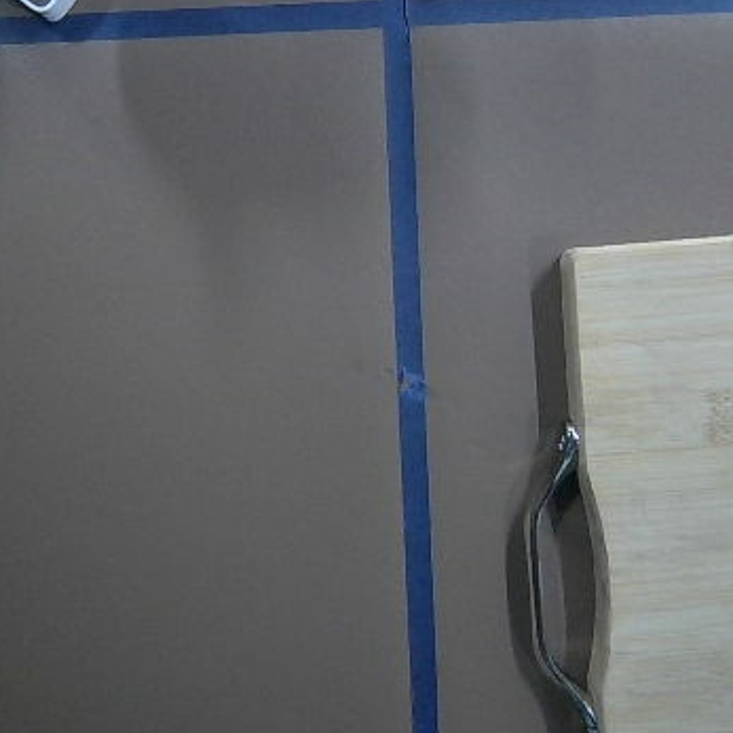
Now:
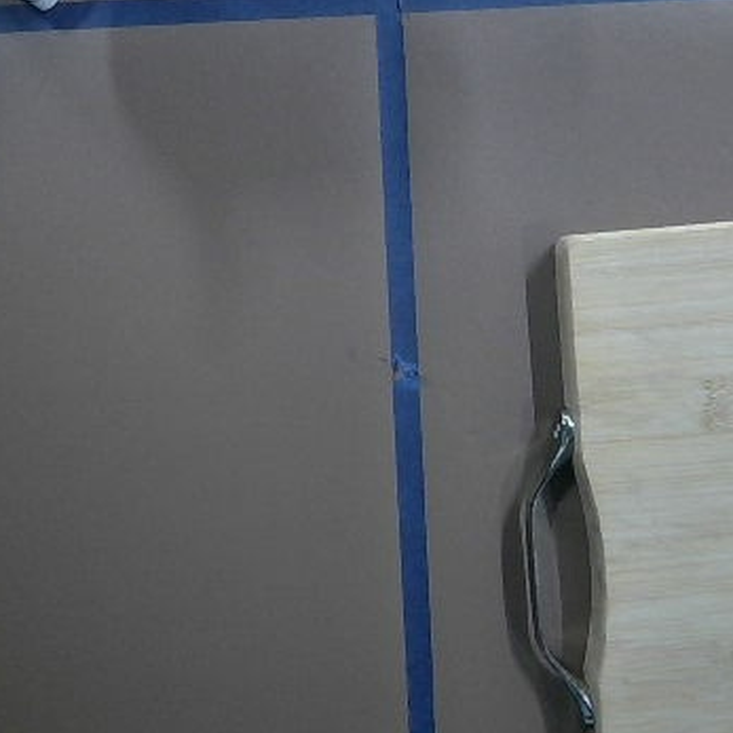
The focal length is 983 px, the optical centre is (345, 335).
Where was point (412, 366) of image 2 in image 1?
[418, 377]
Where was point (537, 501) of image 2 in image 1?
[541, 512]
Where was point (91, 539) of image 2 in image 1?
[98, 548]
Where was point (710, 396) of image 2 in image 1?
[715, 408]
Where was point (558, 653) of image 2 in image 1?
[562, 664]
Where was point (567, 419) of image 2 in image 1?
[572, 431]
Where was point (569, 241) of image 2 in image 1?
[574, 255]
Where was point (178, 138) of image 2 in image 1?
[186, 149]
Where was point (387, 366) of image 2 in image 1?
[393, 377]
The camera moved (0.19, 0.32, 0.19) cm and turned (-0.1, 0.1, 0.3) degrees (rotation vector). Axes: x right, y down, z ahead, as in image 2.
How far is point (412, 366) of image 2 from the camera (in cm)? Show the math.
Match in image 1: (418, 377)
Lens distortion: small
Without the rotation = (418, 377) rotated by (0.1, -0.1, -0.3) degrees = (416, 375)
Disparity in y = 375 - 366 = 9 px, too small to triangulate
Depth by eye: about 36.2 cm
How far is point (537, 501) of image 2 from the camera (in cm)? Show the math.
Match in image 1: (541, 512)
Lens distortion: small
Without the rotation = (541, 512) rotated by (0.1, -0.1, -0.3) degrees = (540, 509)
Disparity in y = 509 - 501 = 8 px, too small to triangulate
Depth by eye: about 36.3 cm
